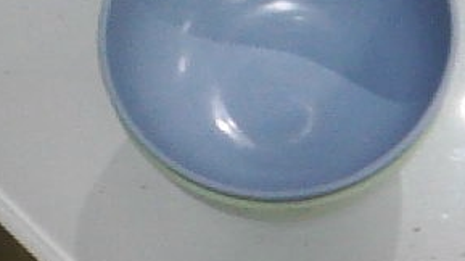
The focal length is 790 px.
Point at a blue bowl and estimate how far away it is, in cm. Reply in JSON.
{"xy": [277, 16], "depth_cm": 35.1}
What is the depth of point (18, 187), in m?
0.352
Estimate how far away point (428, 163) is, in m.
0.359
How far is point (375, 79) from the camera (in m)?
0.339
